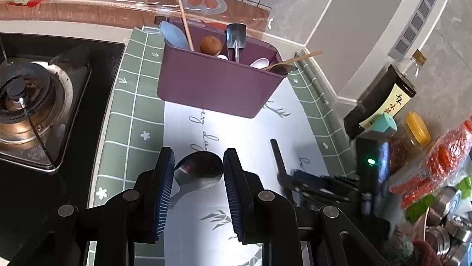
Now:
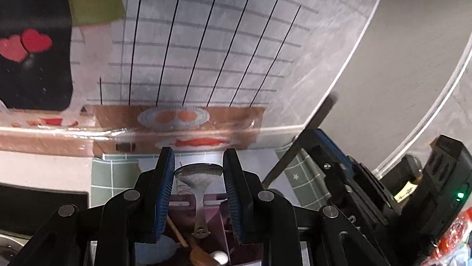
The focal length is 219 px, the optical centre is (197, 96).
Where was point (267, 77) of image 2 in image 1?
out of view
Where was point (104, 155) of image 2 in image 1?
[144, 26]
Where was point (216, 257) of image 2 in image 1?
[219, 56]
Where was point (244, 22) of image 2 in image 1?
out of view
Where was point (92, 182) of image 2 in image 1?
[131, 39]
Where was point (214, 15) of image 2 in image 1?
out of view
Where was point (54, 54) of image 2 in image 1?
out of view
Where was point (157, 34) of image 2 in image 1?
out of view
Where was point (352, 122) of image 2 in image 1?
[340, 33]
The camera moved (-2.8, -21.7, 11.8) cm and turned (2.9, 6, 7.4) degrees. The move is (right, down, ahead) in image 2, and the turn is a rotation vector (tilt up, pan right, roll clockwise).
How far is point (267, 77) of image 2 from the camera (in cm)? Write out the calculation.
In image 1: out of view, so can't triangulate
Estimated depth ≈ 33.6 cm
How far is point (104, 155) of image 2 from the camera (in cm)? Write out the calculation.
In image 1: (144, 26)
Lens distortion: too large to triangulate
Estimated depth ≈ 34.9 cm
